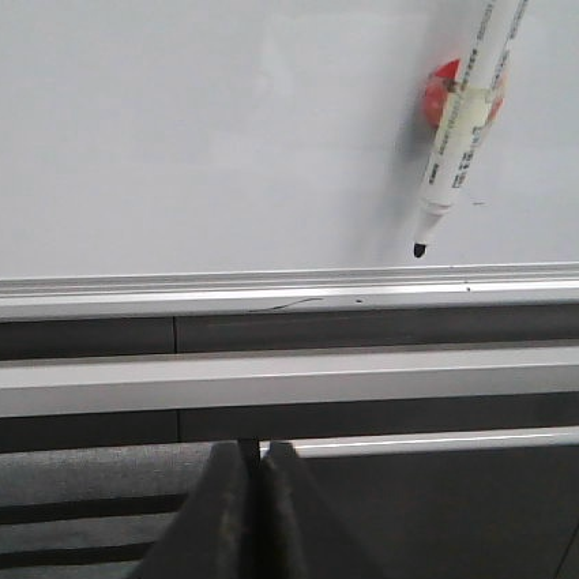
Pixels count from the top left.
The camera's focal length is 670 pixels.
Across the image, toward the pen at (463, 130), which way does the board at (116, 136) need to go? Left or right?
Right
Would 0.07 m of travel straight ahead put the fingertips further forward than the board at (116, 136)? Yes or no?
No
